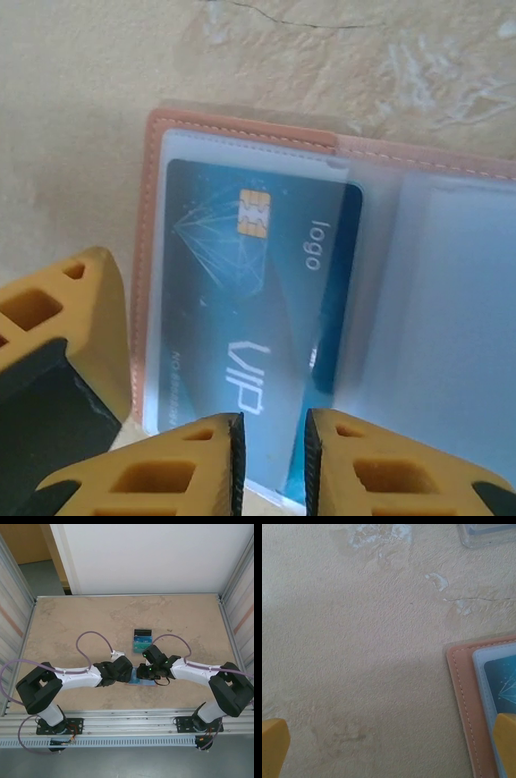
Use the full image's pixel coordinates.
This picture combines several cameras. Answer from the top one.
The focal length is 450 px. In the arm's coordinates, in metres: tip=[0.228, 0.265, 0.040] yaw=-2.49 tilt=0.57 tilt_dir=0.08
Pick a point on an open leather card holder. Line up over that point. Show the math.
Open leather card holder: pixel (152, 227)
Going straight down, the gripper lands at: (314, 393)
Error right in the picture: about -0.059 m
Error up in the picture: about 0.039 m
Picture right, in the arm's axes = (cos(yaw), sin(yaw)) = (cos(-2.49), sin(-2.49)) = (-0.795, -0.606)
Picture up, in the arm's axes = (-sin(yaw), cos(yaw)) = (0.606, -0.795)
Move = error right * picture right + error up * picture up = -0.059 * (-0.795, -0.606) + 0.039 * (0.606, -0.795) = (0.071, 0.005) m
New position = tip + move = (0.228, 0.265) + (0.071, 0.005) = (0.299, 0.270) m
Distance to move = sqrt(0.071^2 + 0.005^2) = 0.071 m
Lined up to begin with (within 0.02 m)? 0.071 >= 0.02, so no
